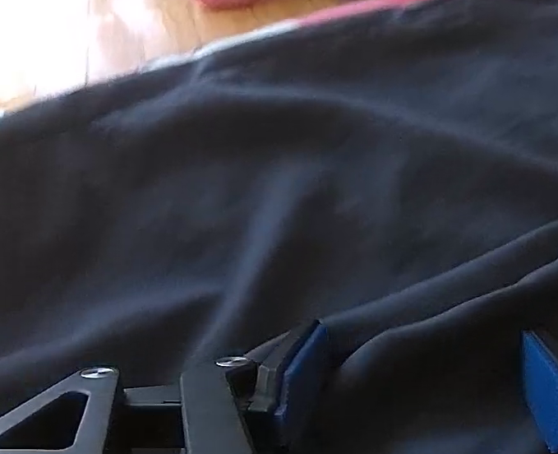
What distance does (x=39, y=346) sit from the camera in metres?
0.173

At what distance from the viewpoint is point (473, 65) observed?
24.3 cm

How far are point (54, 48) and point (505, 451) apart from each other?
4.775ft

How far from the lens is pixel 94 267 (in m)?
0.200

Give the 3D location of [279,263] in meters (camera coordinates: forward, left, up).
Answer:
(0.188, 0.000, -0.011)

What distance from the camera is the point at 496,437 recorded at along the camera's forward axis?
0.463ft

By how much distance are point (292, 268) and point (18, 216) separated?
102 millimetres

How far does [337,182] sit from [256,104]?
47 mm

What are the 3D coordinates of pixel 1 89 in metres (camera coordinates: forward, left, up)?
(1.306, 0.658, 0.299)

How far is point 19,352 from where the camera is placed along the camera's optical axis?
17.1 cm

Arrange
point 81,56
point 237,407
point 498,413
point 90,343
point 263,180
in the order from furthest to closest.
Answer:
point 81,56 → point 263,180 → point 90,343 → point 498,413 → point 237,407

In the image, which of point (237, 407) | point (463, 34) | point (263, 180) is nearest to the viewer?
point (237, 407)

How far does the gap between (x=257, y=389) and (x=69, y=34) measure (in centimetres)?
148.6

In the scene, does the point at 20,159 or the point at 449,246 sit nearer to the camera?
the point at 449,246

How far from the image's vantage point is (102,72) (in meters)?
1.251

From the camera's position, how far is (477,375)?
152mm

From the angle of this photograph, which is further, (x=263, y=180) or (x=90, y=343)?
(x=263, y=180)

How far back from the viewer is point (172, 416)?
99 mm

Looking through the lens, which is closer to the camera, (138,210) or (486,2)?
(138,210)

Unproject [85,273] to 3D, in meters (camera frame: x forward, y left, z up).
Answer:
(0.199, 0.065, -0.016)

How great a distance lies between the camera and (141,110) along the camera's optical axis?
0.233 meters

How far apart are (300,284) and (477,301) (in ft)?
0.174

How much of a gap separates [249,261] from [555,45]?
16.4cm
